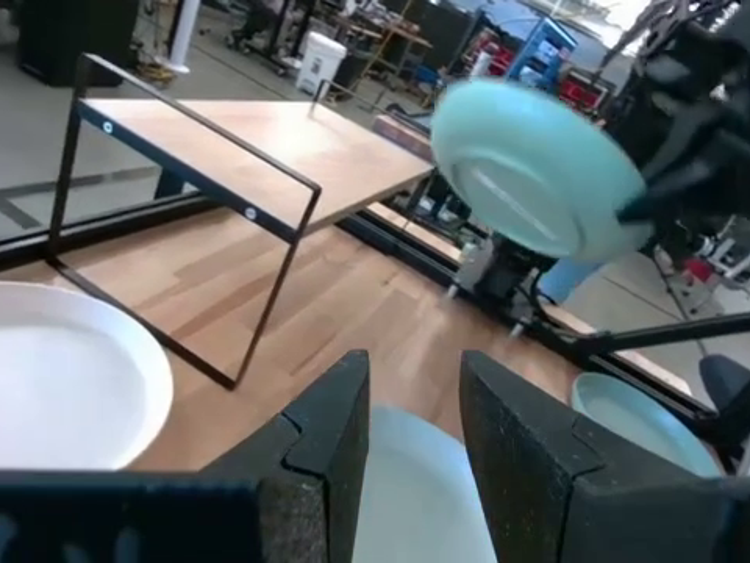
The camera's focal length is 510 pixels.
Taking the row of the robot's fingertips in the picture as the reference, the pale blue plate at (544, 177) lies above it.
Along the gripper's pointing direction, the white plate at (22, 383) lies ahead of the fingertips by 19.0cm.
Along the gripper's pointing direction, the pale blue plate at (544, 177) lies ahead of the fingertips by 25.0cm.
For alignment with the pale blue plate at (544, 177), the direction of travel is right.
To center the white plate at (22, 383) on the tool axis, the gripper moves 24.2cm to the left and 11.7cm down.
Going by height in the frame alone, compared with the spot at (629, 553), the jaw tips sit higher.
